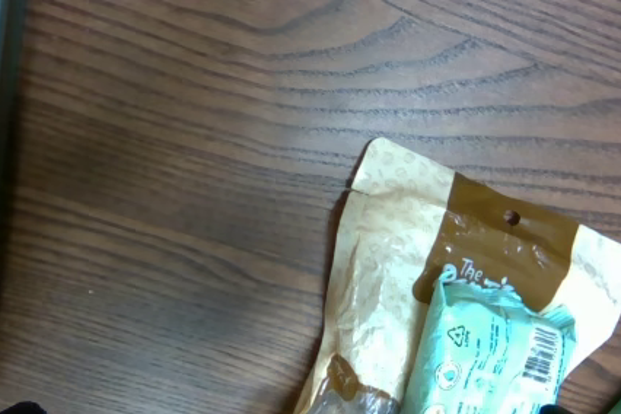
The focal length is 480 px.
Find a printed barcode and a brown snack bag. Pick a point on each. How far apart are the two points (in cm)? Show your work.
Printed barcode: pixel (545, 341), depth ≈ 21.5 cm
Brown snack bag: pixel (429, 225), depth ≈ 21.4 cm
Gap across the image ≈ 7.6 cm
Depth gap = 21.5 - 21.4 = 0.1 cm
Straight-line distance = √(gap across the image² + depth gap²) = √(7.6² + 0.1²) = 7.6 cm
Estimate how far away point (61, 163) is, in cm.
22.0
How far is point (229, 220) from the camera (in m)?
0.229
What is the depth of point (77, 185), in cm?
22.3
